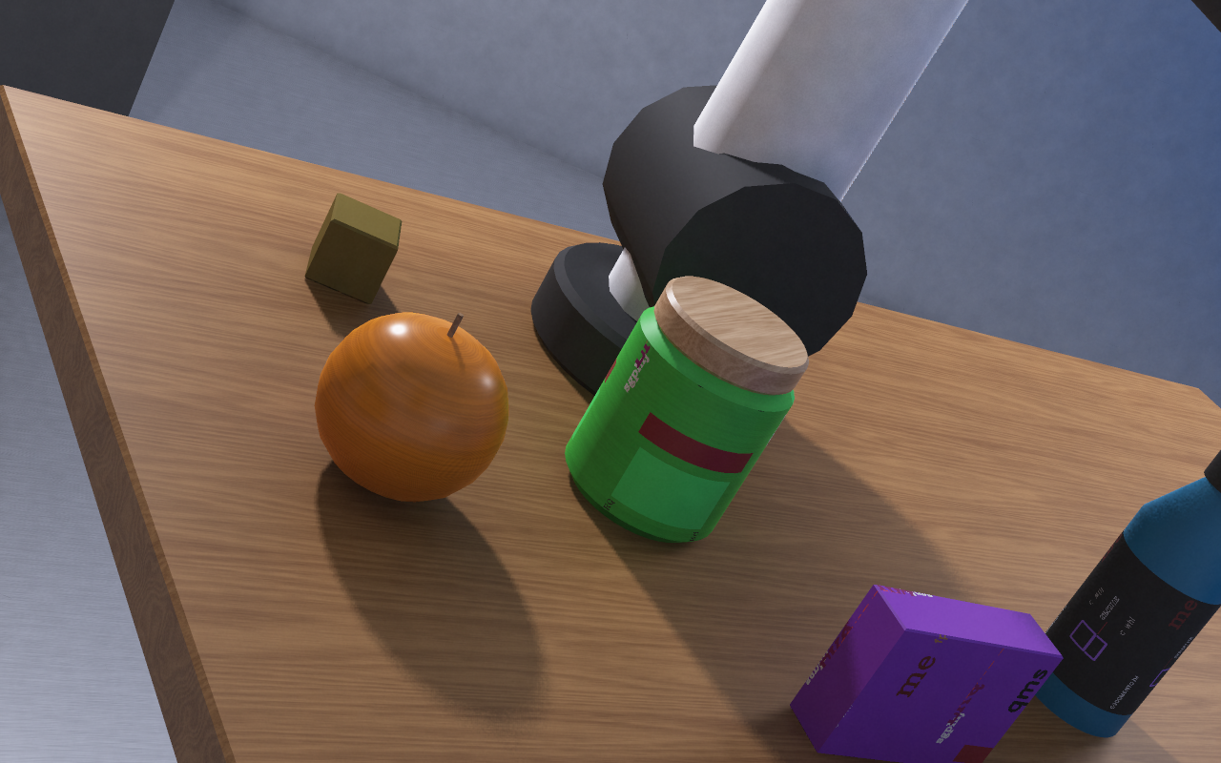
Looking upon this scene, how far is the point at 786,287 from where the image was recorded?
829mm

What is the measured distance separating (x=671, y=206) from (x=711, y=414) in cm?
13.9

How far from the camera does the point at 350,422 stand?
2.117ft

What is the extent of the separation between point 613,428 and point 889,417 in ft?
1.065

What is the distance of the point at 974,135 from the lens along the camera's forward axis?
3.929m

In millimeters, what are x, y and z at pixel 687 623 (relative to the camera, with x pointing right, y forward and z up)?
(32, 712, -101)

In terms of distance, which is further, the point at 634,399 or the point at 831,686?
the point at 634,399

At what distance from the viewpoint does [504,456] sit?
75.5 cm

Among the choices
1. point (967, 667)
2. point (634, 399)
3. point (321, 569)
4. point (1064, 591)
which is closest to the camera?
point (321, 569)

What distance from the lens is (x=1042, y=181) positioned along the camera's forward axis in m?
3.996

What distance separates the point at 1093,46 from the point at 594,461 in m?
3.378

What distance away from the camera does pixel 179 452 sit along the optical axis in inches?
25.15

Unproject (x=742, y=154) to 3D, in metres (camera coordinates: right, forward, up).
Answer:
(0.063, 0.818, 0.109)

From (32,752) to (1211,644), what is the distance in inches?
46.26

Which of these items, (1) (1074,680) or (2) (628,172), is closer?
(1) (1074,680)

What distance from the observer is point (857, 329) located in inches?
44.19

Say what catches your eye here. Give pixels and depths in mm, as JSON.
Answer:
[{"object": "jar", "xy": [686, 410], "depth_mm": 720}]

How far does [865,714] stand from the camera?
0.672 metres
